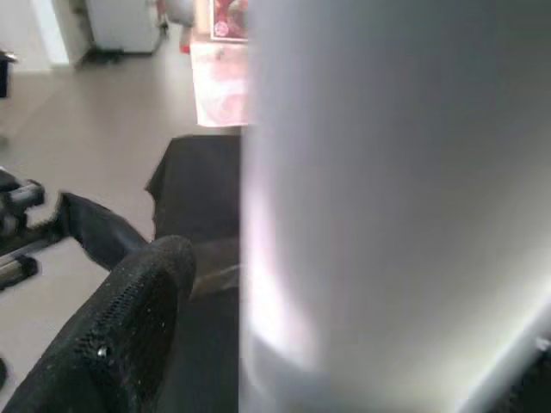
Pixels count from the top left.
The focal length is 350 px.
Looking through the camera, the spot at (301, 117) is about 6.1 centimetres away.
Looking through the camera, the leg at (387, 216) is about 5.3 centimetres away.
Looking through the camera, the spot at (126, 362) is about 6.3 centimetres away.
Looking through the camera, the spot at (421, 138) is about 4.7 centimetres away.
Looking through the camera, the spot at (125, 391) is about 6.3 centimetres away.
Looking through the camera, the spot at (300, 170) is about 6.1 centimetres away.
